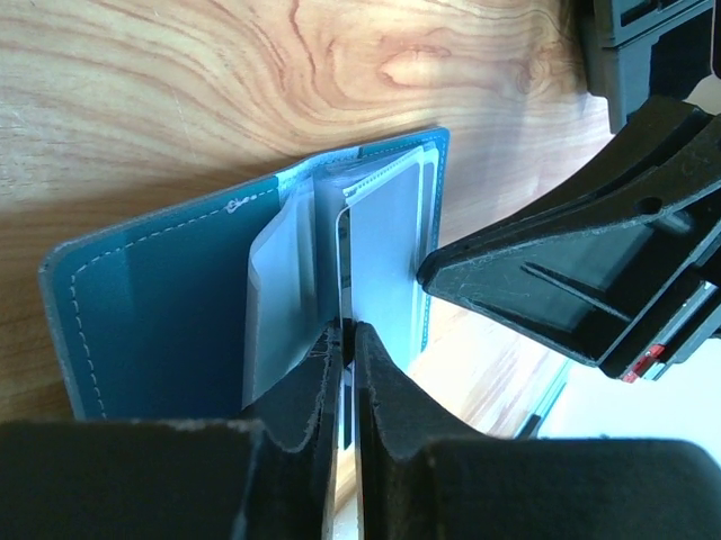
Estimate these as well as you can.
What depth would a depth sensor at the camera report for pixel column 683, row 233?
Options: 11.7 inches | 6.8 inches
6.8 inches
What is the distance between the camera and pixel column 493, row 401?
Options: 23.8 inches | 16.3 inches
16.3 inches
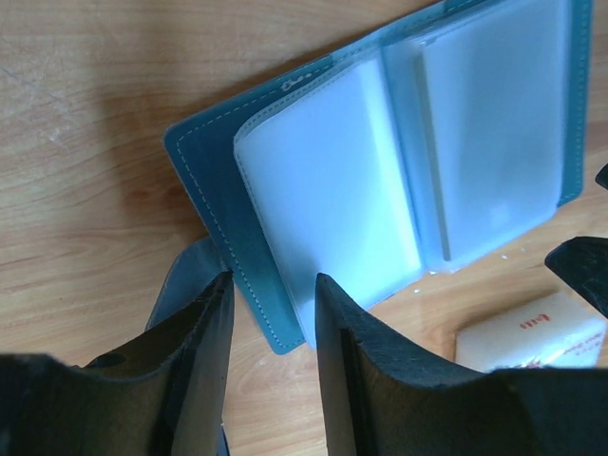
What depth would a depth sensor at the camera report for pixel column 143, row 122?
Options: 21.7 inches | 46.0 inches | 4.8 inches | 10.3 inches
4.8 inches
What is the distance between the camera and pixel column 168, row 234?
Options: 3.0 inches | 18.8 inches | 10.3 inches | 5.6 inches
5.6 inches
